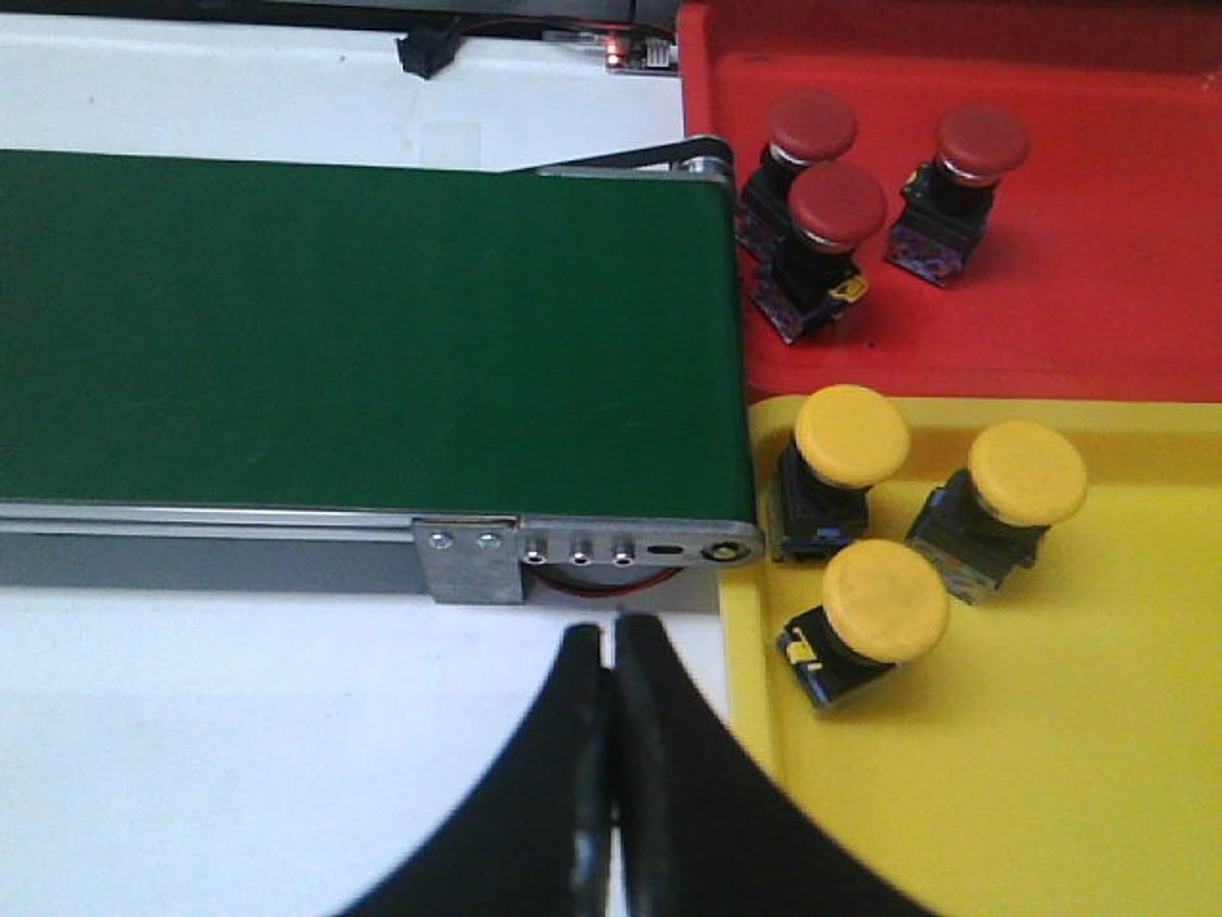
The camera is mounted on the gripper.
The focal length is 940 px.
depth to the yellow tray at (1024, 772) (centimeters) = 33
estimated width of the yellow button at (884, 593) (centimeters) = 4
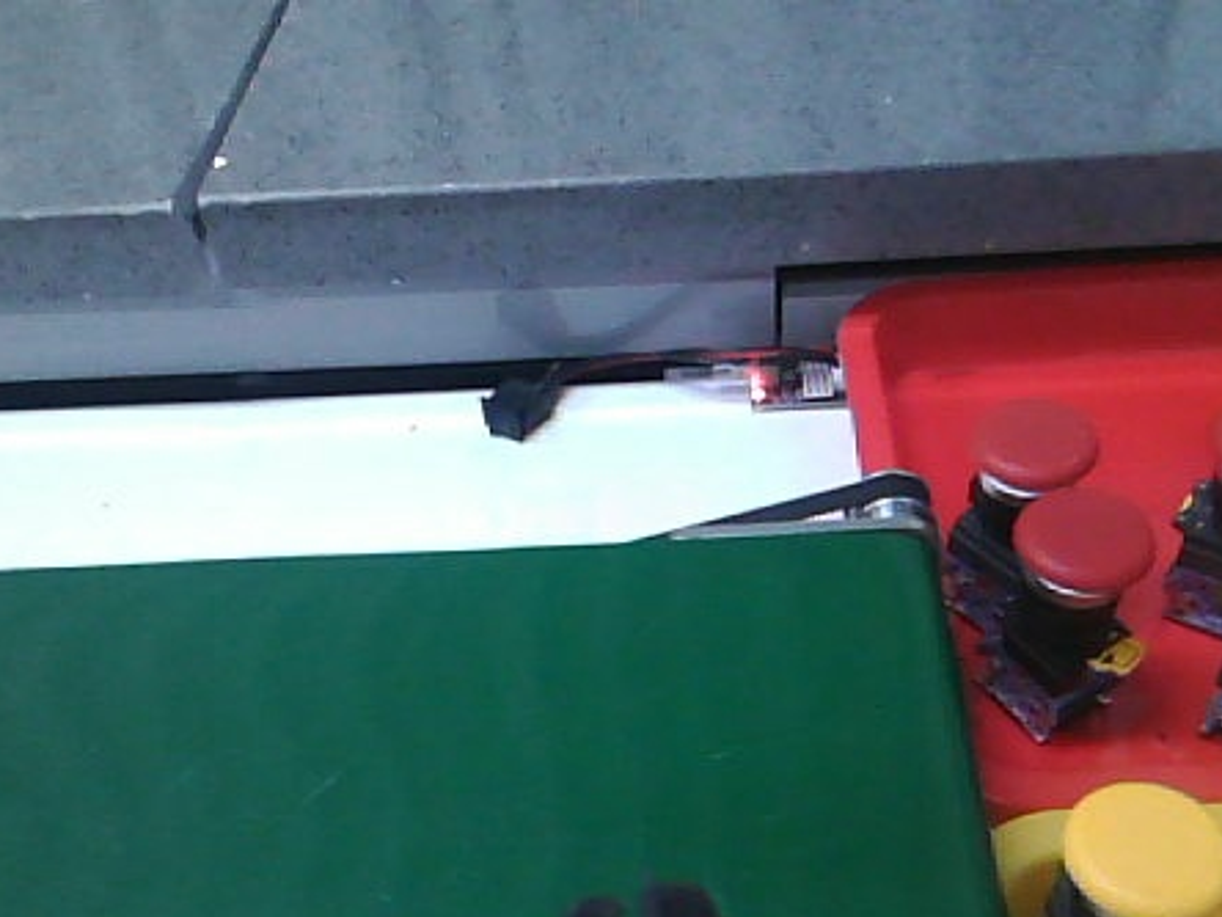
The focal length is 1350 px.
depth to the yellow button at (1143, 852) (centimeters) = 31
